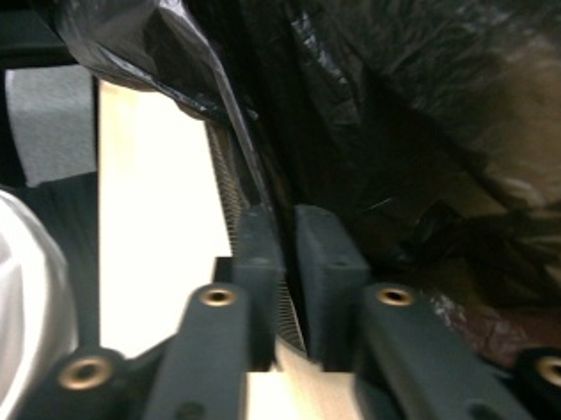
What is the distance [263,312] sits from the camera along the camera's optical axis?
0.253 ft

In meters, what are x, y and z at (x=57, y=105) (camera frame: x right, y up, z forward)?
(-0.837, 0.395, 1.382)

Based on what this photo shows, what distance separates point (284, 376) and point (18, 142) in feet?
1.70

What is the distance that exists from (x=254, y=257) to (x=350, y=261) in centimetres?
2.0

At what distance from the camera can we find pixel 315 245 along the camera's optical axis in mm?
87

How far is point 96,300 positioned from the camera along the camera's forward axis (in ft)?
1.16

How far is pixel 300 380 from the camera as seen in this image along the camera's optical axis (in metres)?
0.28

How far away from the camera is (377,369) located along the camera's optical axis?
0.06 meters

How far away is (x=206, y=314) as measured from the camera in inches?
2.56

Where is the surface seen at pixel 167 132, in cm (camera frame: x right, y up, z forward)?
(-12.6, 8.7, 42.1)

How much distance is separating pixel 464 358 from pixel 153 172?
14.44 inches

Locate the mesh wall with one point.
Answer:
[224,186]

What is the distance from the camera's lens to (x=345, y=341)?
7.9cm

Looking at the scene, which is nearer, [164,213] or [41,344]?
[41,344]

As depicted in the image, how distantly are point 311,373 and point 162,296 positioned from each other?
5.09 inches

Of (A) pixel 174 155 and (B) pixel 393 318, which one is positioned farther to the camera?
(A) pixel 174 155

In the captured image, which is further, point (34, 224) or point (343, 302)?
point (34, 224)

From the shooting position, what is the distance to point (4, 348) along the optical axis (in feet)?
0.89
